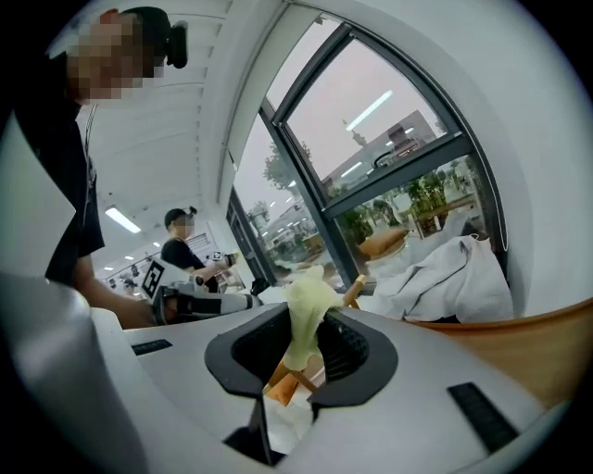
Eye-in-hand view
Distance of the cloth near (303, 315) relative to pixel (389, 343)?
Around 0.056m, point to point.
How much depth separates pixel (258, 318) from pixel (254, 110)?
It's 0.871m farther away.
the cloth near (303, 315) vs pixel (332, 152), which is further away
Probably pixel (332, 152).
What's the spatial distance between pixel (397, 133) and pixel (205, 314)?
Around 0.862m, point to point.
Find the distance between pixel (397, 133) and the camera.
About 0.477m from the camera.
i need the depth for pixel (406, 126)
Maybe 0.432m.
